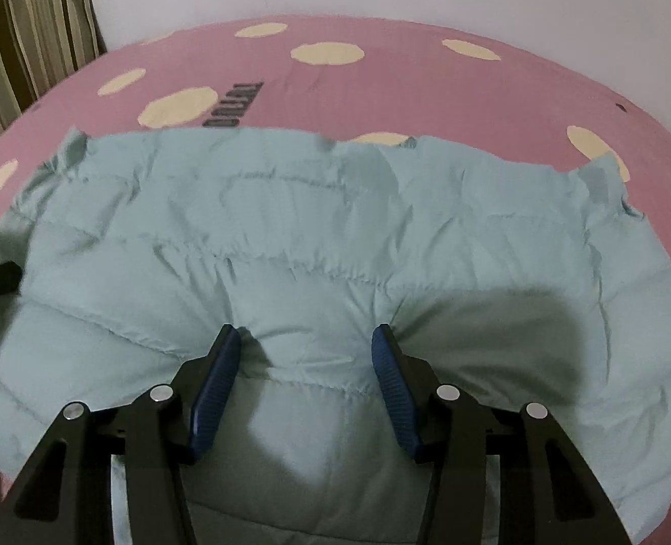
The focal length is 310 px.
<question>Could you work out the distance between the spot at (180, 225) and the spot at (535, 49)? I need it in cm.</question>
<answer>76.6</answer>
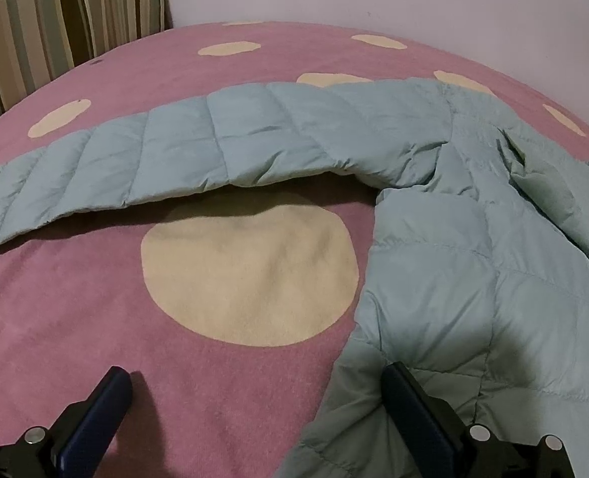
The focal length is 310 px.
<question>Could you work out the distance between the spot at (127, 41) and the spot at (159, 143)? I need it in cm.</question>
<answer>81.8</answer>
